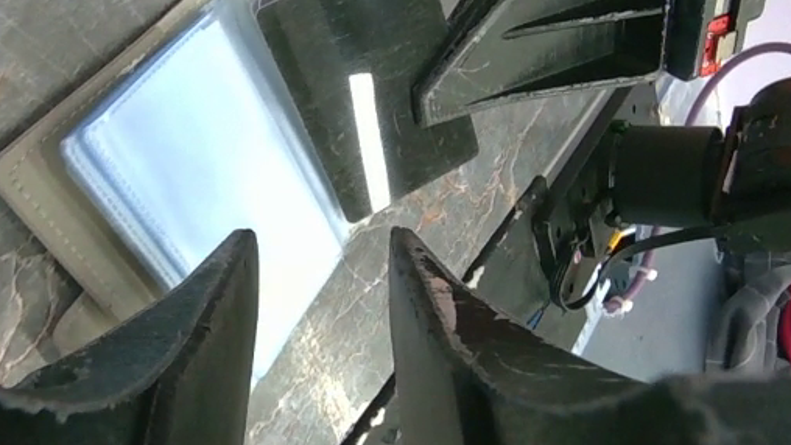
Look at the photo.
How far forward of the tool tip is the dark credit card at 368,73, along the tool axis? 7.2 cm
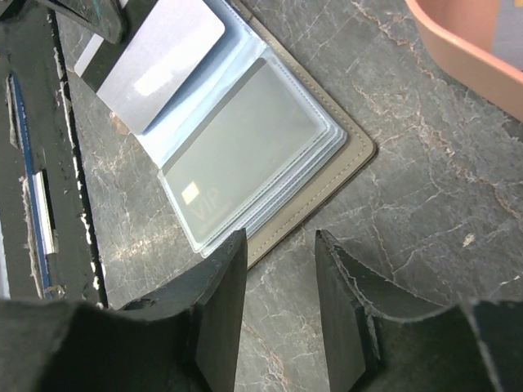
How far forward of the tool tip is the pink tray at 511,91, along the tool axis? 0.8 cm
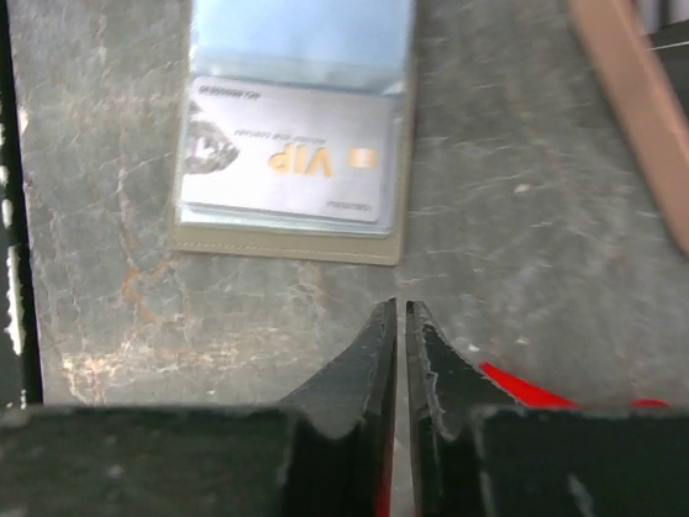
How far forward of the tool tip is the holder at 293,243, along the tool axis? 7.5 cm
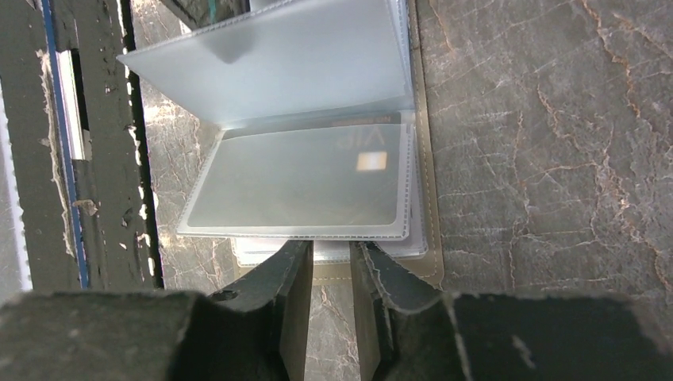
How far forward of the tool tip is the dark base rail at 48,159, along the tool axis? 7.9 cm
